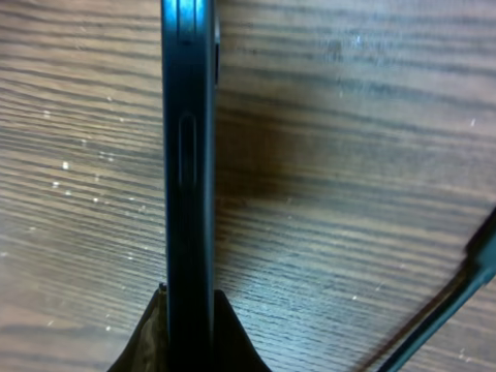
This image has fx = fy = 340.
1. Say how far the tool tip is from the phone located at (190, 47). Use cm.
7
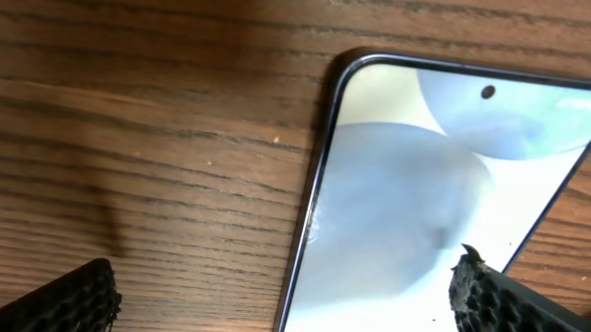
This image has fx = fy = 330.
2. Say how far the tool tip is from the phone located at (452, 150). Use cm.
6
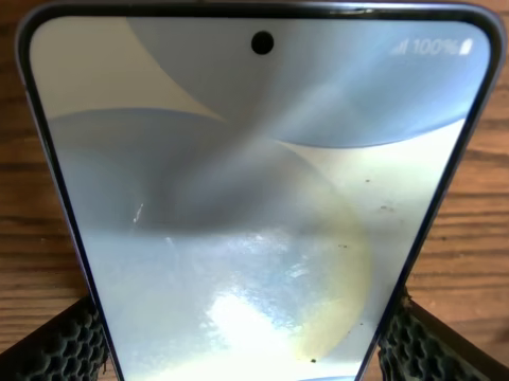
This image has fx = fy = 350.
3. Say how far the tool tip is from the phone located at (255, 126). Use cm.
6
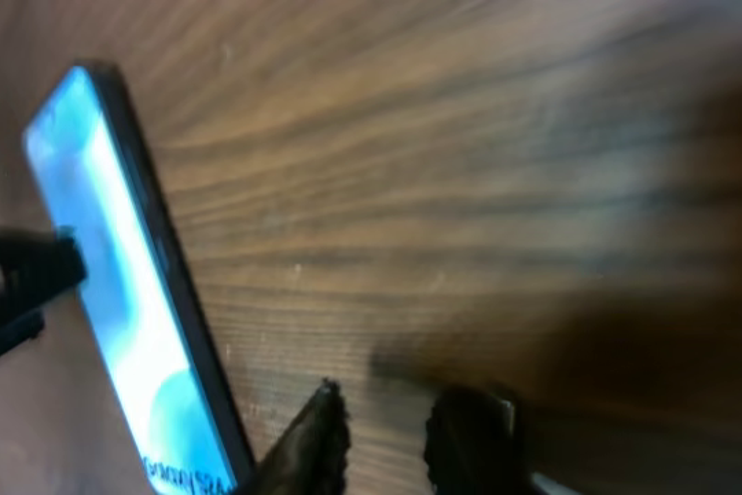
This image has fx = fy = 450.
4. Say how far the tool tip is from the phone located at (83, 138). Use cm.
13
